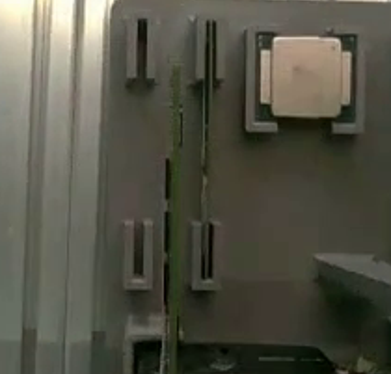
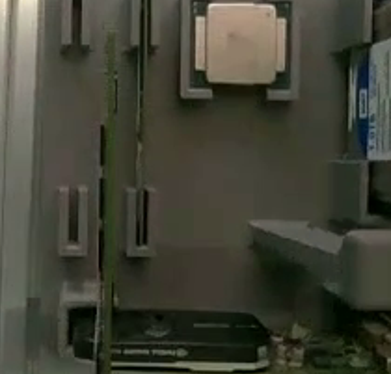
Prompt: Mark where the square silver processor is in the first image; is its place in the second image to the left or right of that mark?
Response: left

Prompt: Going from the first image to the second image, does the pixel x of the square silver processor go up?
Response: no

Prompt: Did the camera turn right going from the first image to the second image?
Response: yes

